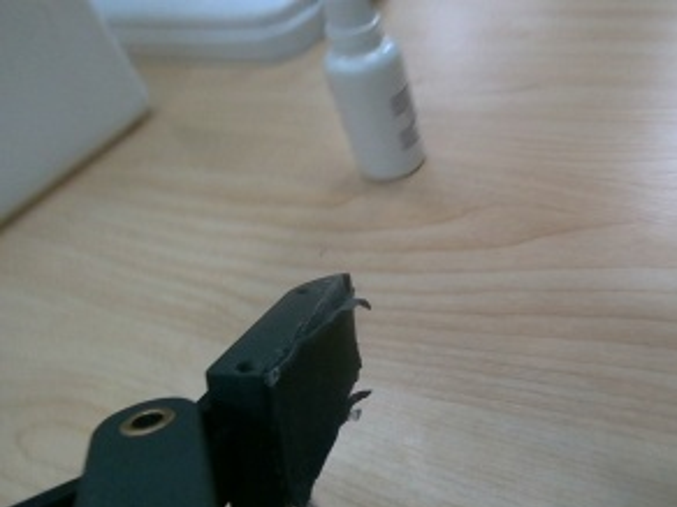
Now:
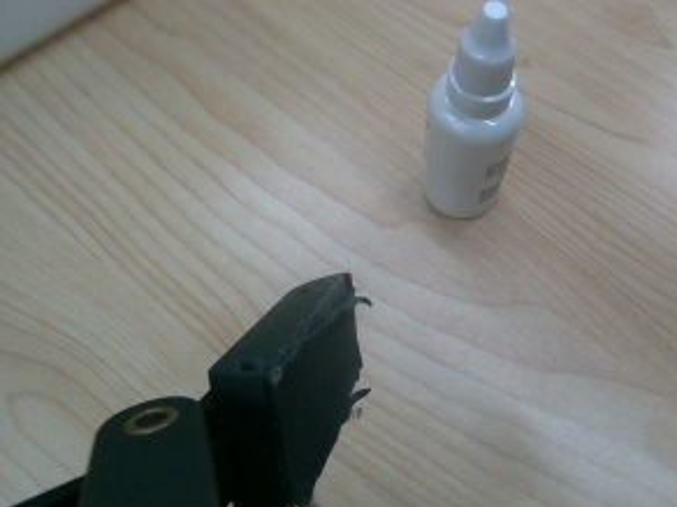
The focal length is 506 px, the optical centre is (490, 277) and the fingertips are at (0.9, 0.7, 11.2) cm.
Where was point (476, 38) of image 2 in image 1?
out of view
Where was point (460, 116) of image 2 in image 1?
[347, 58]
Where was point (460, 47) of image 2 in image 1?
out of view
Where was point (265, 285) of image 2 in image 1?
[243, 277]
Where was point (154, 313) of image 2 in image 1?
[145, 328]
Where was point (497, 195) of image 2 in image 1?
[421, 146]
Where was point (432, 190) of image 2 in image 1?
[365, 163]
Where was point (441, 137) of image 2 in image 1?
[344, 87]
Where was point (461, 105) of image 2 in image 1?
[346, 49]
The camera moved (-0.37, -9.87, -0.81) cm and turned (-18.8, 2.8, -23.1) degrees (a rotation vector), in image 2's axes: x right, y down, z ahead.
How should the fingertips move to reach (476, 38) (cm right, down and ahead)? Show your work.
In image 1: out of view, so can't triangulate
Depth by eye ≈ 13.2 cm
Right of the camera = (x − centre x) × depth / focal length = (476 − 490) × 13.2 / 506 = -0.4 cm
Down from the camera = (y − centre y) × depth / focal length = (38 − 277) × 13.2 / 506 = -6.2 cm
From the fingertips = (right, down, depth) − fingertips = (-0.4, -6.2, 13.2) − (0.9, 0.7, 11.2) = (-1.3, -6.9, 2.0) cm
Between the fingers? no
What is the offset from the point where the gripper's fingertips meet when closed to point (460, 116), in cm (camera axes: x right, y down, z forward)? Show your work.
In image 1: (347, 58)
Lens distortion: small
Corrected for the turn = (347, 58) rotated by (18.8, -2.8, 23.1) degrees = (444, -243)
Parallax in y = -243 − 116 = -359 px
Pixels from centre = -243 − 277 = -520 px
Depth = (focal length × move down − pixels from centre × move ahead) / parallax = (506 × (-9.87) − (-520) × (-0.81)) / (-359) = (-4994.22 − 421.2) / (-359) = -5415.42 / (-359) = 15.1 cm
Right of the camera = (x − centre x) × depth / focal length = (460 − 490) × 15.1 / 506 = -0.9 cm
Down from the camera = (y − centre y) × depth / focal length = (116 − 277) × 15.1 / 506 = -4.8 cm
From the fingertips = (right, down, depth) − fingertips = (-0.9, -4.8, 15.1) − (0.9, 0.7, 11.2) = (-1.8, -5.5, 3.9) cm
Between the fingers? no
